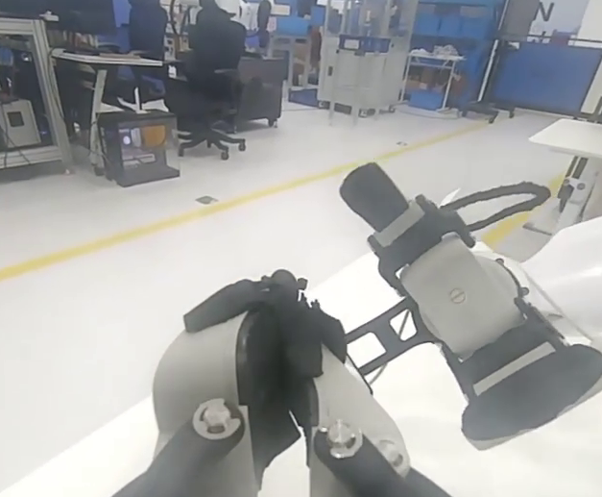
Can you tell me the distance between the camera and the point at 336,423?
8.5cm

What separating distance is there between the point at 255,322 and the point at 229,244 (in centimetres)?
222.1

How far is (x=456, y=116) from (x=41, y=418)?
5.698 m

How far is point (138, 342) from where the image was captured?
1523 mm

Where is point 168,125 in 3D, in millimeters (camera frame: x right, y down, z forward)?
(-932, -801, 3177)

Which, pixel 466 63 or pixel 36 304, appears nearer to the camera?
pixel 36 304

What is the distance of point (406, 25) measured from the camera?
5444mm

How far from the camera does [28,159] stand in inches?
109.54

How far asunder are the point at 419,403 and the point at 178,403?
484mm

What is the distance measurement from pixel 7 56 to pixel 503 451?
11.257ft

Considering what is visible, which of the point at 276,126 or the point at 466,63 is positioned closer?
the point at 276,126

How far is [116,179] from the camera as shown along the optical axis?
2.901 m

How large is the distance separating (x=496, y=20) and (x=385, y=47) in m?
1.487

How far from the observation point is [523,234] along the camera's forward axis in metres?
2.774

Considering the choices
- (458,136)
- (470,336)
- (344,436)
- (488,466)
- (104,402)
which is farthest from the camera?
(458,136)

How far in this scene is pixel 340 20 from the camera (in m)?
5.476

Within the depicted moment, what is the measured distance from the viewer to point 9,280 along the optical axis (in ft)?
5.982

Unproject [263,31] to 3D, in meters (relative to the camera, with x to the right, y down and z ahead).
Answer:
(-0.371, -1.985, 4.570)

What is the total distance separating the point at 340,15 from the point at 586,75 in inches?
118.98

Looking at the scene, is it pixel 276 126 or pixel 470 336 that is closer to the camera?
pixel 470 336

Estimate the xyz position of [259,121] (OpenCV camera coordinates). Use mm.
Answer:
(-441, -1237, 4792)

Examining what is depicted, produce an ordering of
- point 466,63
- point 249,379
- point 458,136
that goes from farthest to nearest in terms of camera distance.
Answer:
point 466,63 > point 458,136 > point 249,379

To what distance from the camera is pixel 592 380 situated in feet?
0.538
